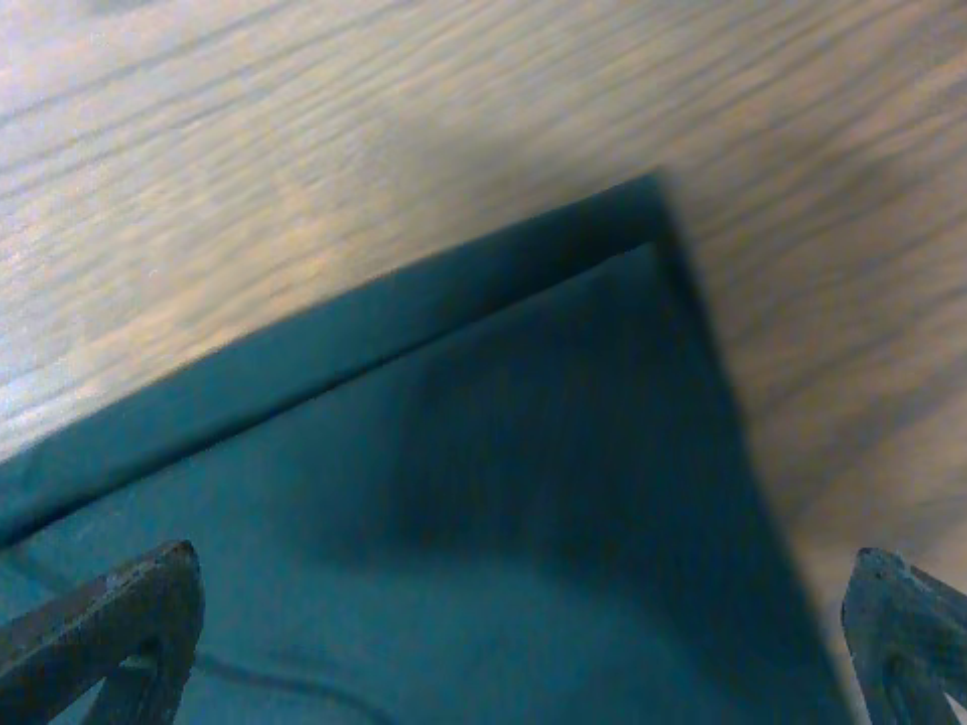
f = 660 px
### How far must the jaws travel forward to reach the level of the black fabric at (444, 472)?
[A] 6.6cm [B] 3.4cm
A

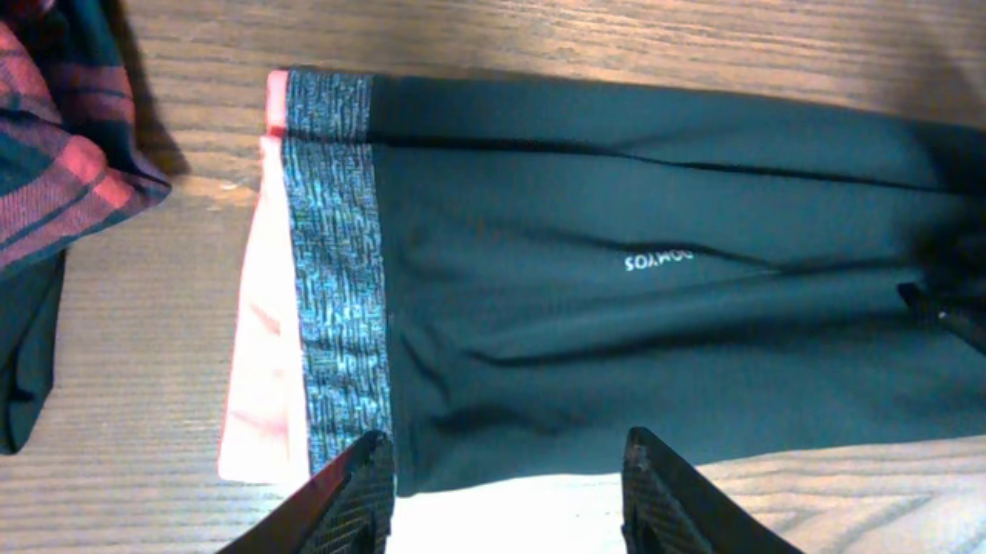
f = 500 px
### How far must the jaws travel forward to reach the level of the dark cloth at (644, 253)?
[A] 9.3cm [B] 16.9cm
B

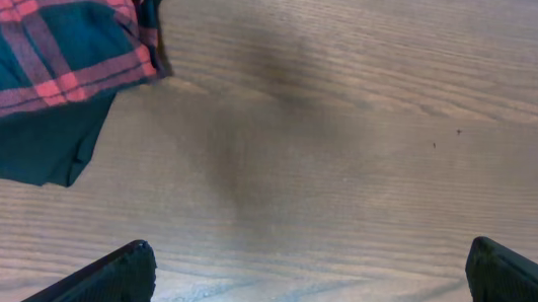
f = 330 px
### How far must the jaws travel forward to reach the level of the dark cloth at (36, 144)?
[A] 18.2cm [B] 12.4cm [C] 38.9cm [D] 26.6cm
A

